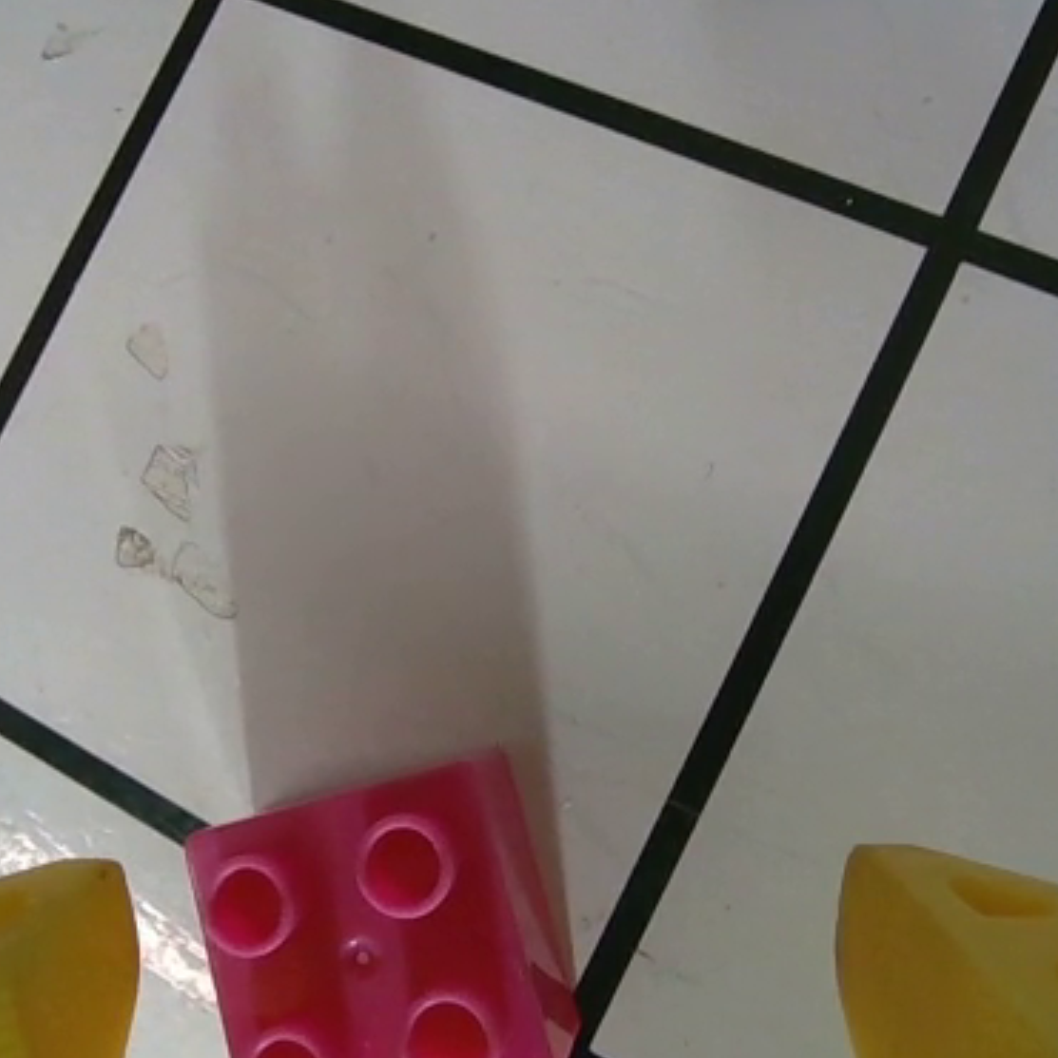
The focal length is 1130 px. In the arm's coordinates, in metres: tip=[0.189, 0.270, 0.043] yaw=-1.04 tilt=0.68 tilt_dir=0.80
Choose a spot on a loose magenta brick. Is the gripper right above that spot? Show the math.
Loose magenta brick: at (380, 942)
Going straight down, the gripper lands at: (511, 889)
Offset right in the image: about -0.013 m
Offset up in the image: about -0.006 m
Image right, in the arm's axes = (cos(yaw), sin(yaw)) = (cos(-1.04), sin(-1.04)) = (0.506, -0.862)
Image up, in the arm's axes = (-sin(yaw), cos(yaw)) = (0.862, 0.506)
Move = offset right * image right + offset up * image up = -0.013 * (0.506, -0.862) + (-0.006) * (0.862, 0.506) = (-0.012, 0.008) m
Target = tip + move = (0.189, 0.270) + (-0.012, 0.008) = (0.177, 0.278) m
Distance to move = sqrt((-0.012)^2 + 0.008^2) = 0.014 m
Lined up (within 0.02 m)? 0.014 < 0.02, so yes
